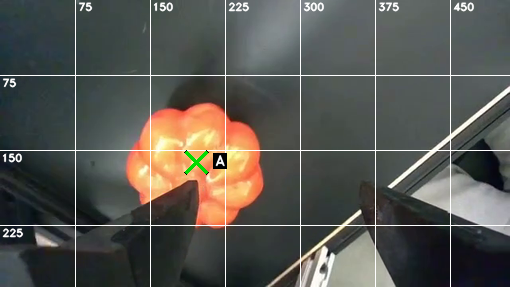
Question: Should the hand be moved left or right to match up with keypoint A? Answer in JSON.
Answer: {"answer": "left"}

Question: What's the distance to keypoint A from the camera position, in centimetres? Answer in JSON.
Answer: {"answer_cm": 13.2}

